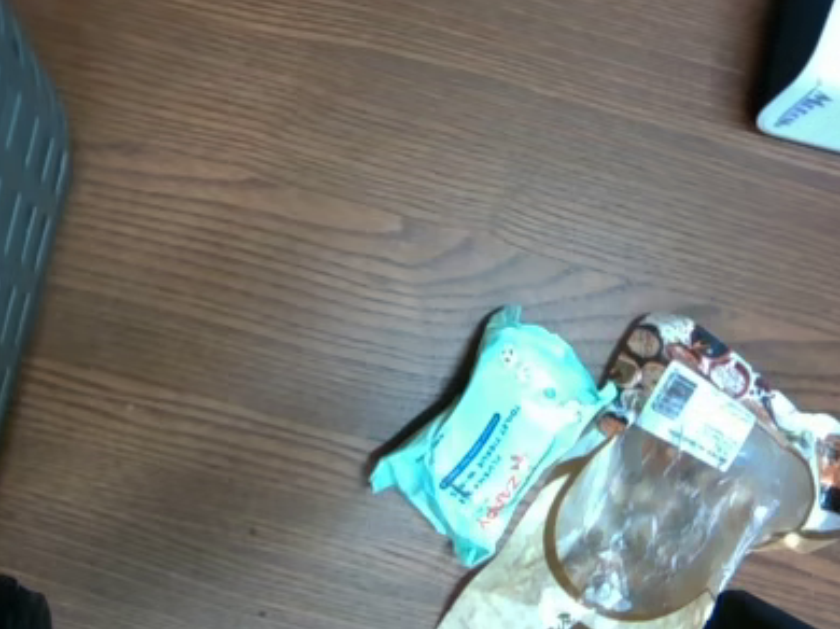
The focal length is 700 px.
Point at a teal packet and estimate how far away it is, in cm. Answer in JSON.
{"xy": [464, 468], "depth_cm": 35.3}
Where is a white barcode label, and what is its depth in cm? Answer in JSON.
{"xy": [694, 416], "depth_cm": 36.1}
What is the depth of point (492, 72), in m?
0.39
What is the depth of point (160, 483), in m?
0.38
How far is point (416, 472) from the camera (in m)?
0.36
